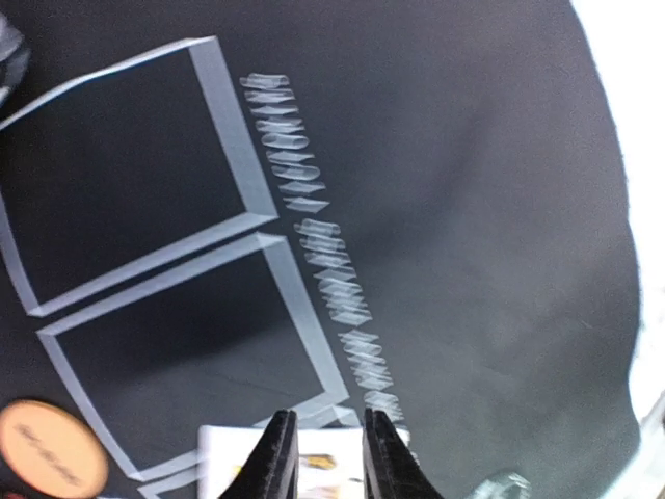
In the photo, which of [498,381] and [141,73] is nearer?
[141,73]

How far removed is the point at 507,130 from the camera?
15.4 cm

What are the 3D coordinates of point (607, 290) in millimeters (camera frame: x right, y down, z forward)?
(198, 32, 198)

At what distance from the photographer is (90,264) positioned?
4.04 inches

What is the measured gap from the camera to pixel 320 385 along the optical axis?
0.13 m

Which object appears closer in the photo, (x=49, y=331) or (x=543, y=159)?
(x=49, y=331)

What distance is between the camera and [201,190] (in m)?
0.11

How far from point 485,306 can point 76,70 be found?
0.653 ft

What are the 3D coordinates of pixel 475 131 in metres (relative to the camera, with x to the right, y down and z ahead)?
(0.067, -0.052, 0.147)

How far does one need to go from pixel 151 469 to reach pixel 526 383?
19.8 centimetres

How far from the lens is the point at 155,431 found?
113mm

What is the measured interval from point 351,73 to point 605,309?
0.764 ft

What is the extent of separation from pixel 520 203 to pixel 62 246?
0.650 ft

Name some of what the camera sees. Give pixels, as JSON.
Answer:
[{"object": "face-up card", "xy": [244, 457]}]

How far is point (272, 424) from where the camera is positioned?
0.266 ft

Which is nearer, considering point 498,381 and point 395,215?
point 395,215

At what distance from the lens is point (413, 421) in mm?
149

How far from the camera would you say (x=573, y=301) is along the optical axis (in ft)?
0.60
